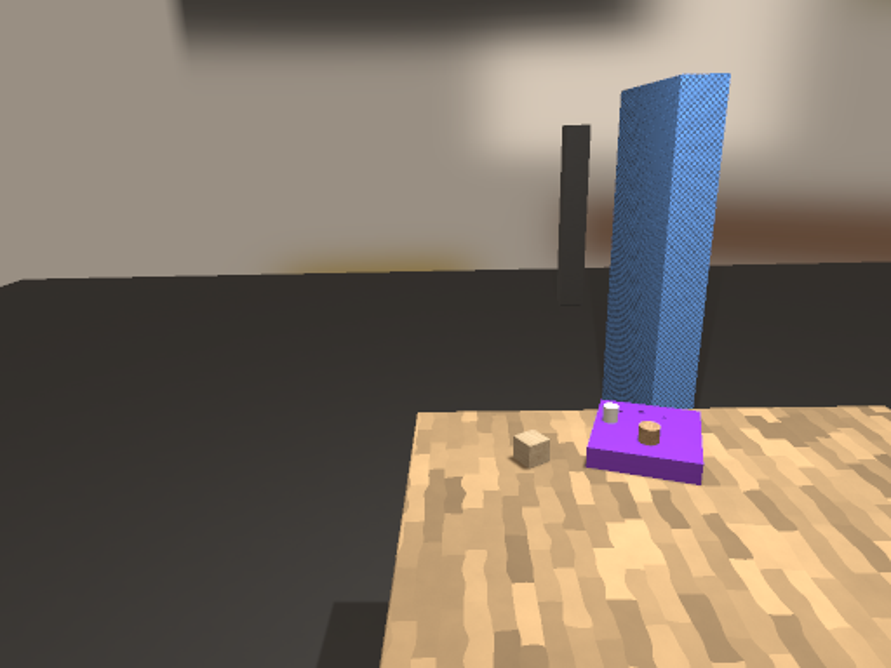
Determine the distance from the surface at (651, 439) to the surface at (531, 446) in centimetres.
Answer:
21.0 centimeters
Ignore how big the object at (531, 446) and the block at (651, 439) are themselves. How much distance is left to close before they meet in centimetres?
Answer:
6.5 centimeters
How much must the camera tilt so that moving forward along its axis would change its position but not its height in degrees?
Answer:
18 deg
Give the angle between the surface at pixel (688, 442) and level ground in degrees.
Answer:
0 deg
